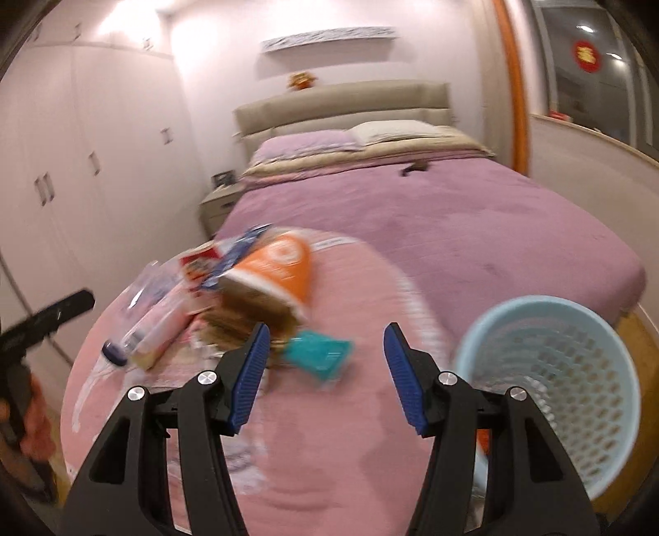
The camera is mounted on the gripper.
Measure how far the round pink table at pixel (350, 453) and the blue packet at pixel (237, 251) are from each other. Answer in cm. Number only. 25.6
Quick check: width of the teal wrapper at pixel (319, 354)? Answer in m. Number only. 0.038
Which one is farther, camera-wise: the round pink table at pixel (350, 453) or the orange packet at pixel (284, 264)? orange packet
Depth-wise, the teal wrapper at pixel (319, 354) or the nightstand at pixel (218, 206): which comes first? teal wrapper
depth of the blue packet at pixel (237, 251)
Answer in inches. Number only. 12.0
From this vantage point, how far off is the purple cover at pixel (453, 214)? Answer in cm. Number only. 80.8
